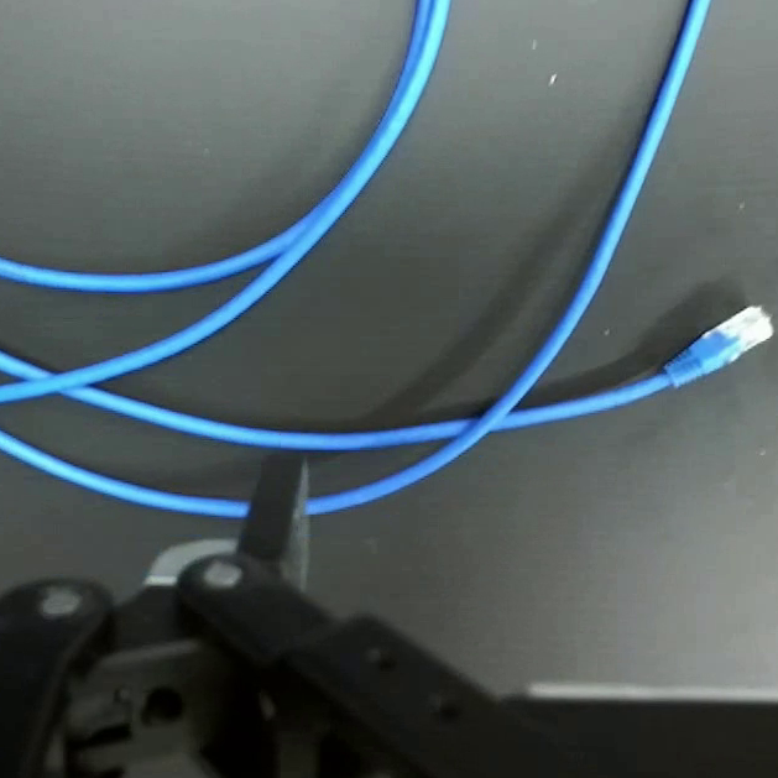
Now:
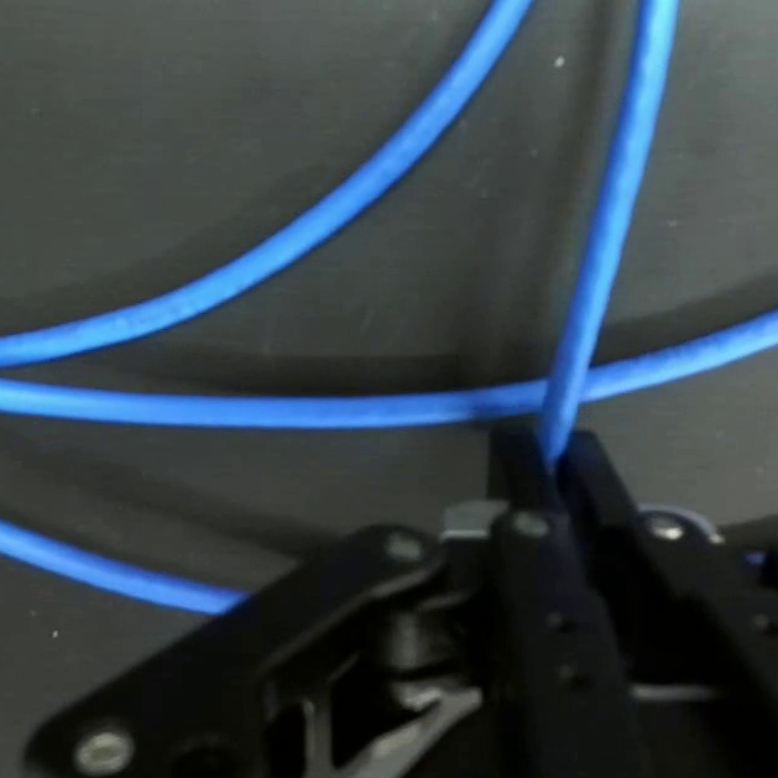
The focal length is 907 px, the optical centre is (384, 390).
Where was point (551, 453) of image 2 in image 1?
on the gripper
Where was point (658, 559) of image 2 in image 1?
on the gripper
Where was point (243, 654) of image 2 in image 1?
on the gripper
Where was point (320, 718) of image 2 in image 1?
on the gripper
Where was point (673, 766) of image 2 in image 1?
on the gripper
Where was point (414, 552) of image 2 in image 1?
on the gripper
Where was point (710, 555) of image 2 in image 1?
on the gripper
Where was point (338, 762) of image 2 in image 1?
on the gripper
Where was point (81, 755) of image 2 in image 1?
on the gripper
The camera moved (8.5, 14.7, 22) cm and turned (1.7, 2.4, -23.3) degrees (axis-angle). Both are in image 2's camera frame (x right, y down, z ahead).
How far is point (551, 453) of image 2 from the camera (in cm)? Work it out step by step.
Same point in image 1: it moves with the camera, so can't triangulate
Depth by eye ≈ 16.0 cm
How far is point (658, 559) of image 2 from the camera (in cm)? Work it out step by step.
Same point in image 1: it moves with the camera, so can't triangulate
Depth by eye ≈ 12.0 cm
